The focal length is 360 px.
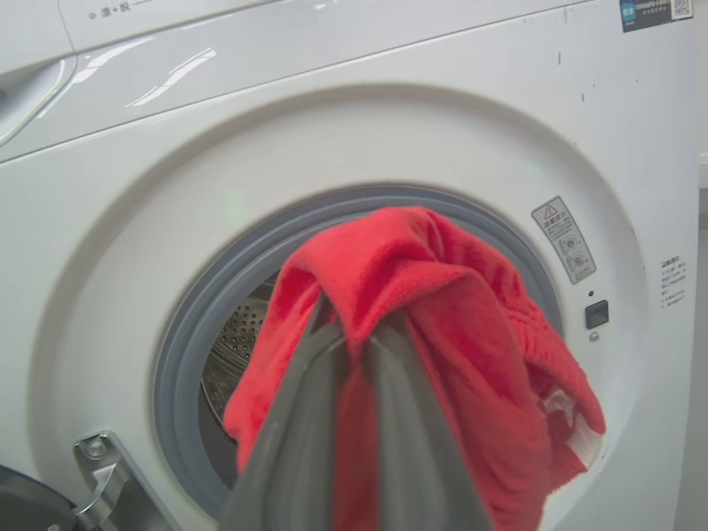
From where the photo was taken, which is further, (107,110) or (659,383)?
(659,383)

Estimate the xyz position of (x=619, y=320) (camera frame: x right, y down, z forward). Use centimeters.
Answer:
(24.6, 5.1, 32.7)

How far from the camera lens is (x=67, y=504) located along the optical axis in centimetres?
23.8

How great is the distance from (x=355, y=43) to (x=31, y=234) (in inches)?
8.51

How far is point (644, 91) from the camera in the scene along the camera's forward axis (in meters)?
0.246

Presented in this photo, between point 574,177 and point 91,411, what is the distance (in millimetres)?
393

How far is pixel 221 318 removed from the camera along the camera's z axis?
25.6 centimetres

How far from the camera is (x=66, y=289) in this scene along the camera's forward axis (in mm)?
221

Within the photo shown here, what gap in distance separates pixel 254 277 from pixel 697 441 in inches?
33.96

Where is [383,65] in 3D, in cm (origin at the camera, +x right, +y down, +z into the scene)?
(1.7, -12.1, 21.4)

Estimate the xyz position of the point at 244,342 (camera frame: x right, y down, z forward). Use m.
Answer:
(-0.088, 0.062, 0.295)

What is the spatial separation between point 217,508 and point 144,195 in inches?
10.12

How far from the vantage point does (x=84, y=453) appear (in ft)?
0.861

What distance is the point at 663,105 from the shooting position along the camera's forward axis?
0.251 meters

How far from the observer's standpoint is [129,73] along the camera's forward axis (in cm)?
19.7

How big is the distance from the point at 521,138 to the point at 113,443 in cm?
36.7

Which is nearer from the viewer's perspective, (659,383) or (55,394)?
(55,394)

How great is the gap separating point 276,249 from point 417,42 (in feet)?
0.519

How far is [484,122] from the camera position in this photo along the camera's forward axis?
24.3cm

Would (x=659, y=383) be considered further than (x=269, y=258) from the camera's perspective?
Yes

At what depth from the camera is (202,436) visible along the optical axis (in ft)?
0.935
